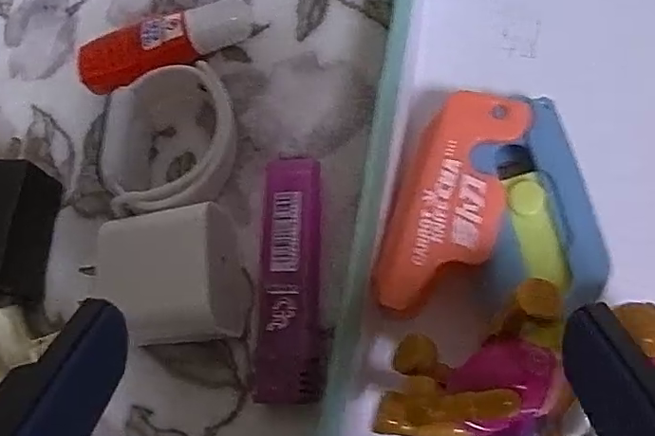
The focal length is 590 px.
1. If this shot were displayed unmirrored, unlike a selfie preview, is the orange-and-blue toy at (x=473, y=203) on the right or left of the purple bar at (x=292, y=279)?
a: left
b: right
b: right
2. If x runs from the photo's left edge rightward, is the purple bar at (x=292, y=279)'s x minus the orange-and-blue toy at (x=473, y=203)'s x negative?
a: yes
b: no
a: yes
3. If the robot must leave behind whichever item appears nearer the top of the photo, which of the orange-and-blue toy at (x=473, y=203) or the purple bar at (x=292, y=279) does it take?
a: the orange-and-blue toy
b: the purple bar
b: the purple bar
4. If the photo were read like a map with north at the top, which of the orange-and-blue toy at (x=473, y=203) or the purple bar at (x=292, y=279) would be further south?
a: the purple bar
b: the orange-and-blue toy
a: the purple bar
